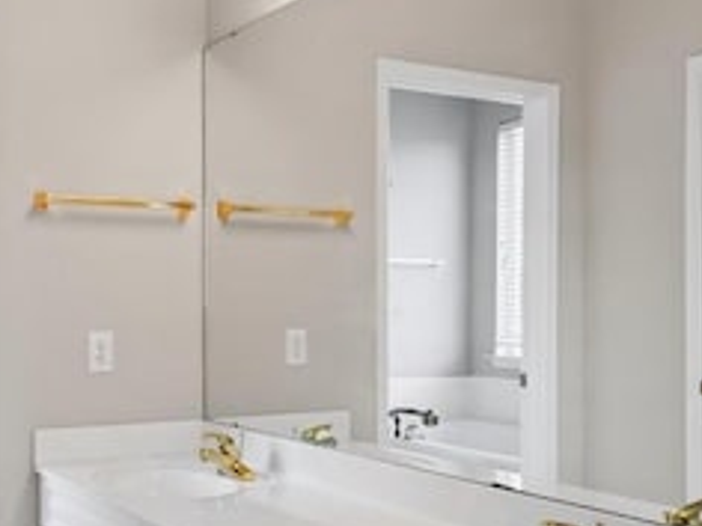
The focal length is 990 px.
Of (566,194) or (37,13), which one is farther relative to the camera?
(37,13)

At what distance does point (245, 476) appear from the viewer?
8.44ft

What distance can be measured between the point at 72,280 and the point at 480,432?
4.25 feet

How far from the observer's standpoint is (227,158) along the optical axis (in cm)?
290

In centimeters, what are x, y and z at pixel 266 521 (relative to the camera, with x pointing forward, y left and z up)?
(202, 18, -54)

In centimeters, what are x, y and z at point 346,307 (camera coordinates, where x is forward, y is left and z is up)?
(254, 2, -12)

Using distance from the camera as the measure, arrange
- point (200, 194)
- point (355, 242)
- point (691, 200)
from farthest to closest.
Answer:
point (200, 194) > point (355, 242) > point (691, 200)

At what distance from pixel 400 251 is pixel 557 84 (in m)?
0.60

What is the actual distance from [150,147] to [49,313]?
0.58m

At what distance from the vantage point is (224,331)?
2900mm

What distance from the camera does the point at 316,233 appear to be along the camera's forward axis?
263cm

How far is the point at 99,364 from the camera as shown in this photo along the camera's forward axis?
2.78 meters

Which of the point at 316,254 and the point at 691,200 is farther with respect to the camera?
the point at 316,254

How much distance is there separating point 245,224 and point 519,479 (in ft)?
4.04

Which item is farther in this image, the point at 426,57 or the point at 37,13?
the point at 37,13

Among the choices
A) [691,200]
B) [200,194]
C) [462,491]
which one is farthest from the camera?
[200,194]

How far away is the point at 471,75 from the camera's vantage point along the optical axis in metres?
2.12

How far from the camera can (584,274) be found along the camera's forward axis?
6.08ft

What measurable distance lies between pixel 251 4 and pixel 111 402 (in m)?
1.21

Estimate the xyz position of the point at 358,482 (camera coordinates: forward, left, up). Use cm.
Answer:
(230, -1, -51)

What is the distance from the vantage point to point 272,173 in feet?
9.04

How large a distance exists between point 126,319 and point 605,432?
152 centimetres

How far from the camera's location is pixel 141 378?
285cm
